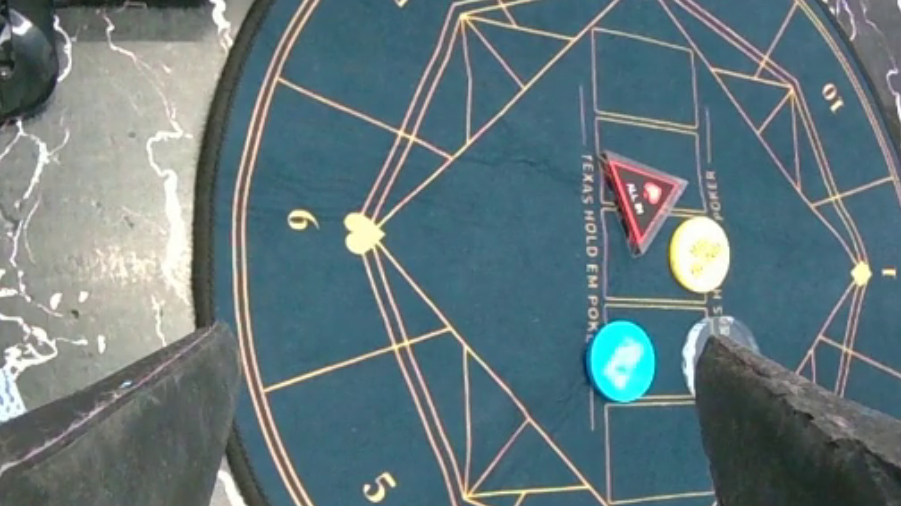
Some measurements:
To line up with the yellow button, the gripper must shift right.
